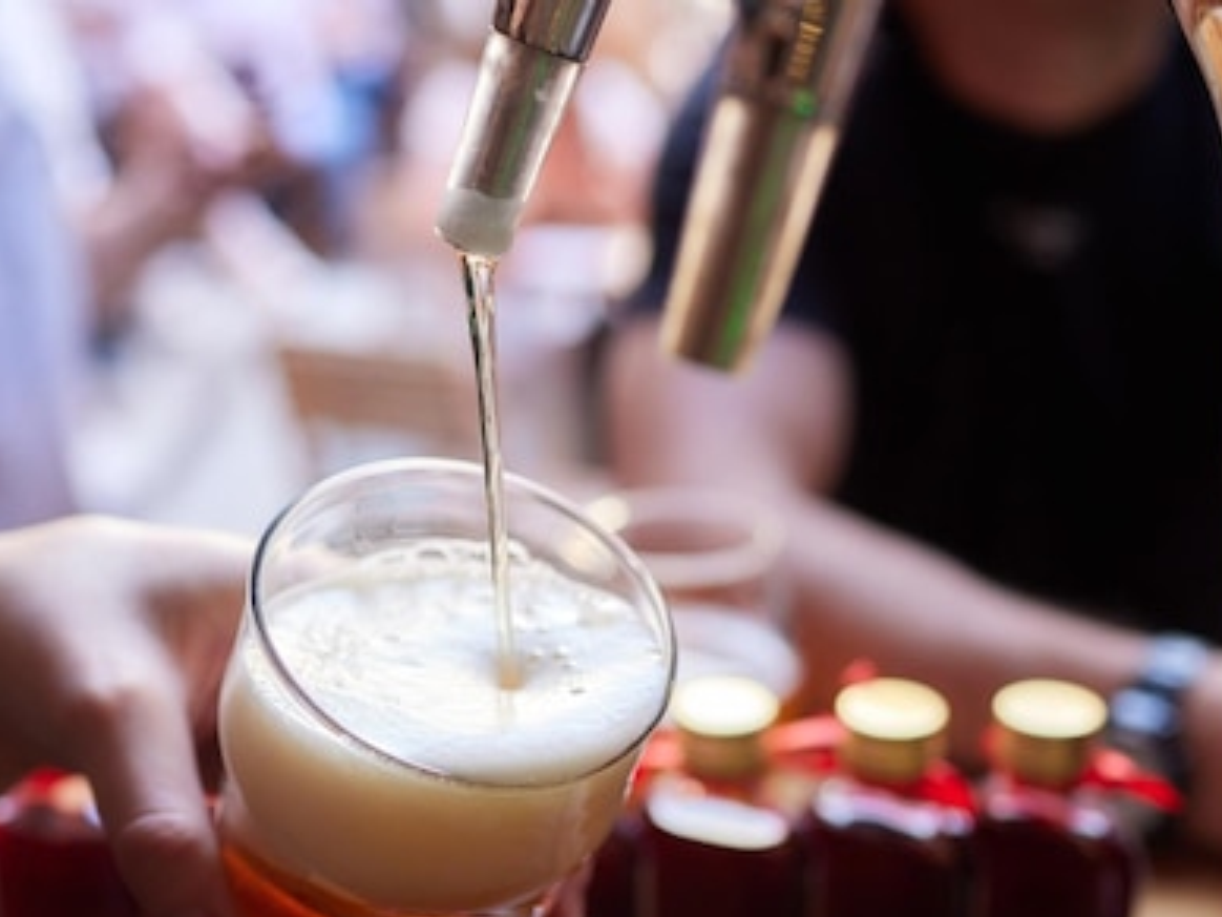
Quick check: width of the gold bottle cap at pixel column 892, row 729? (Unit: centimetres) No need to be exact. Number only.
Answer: 3
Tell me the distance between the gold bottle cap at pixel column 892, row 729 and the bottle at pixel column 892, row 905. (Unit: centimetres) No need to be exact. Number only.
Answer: 5
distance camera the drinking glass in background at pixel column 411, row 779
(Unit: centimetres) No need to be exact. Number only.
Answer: 63
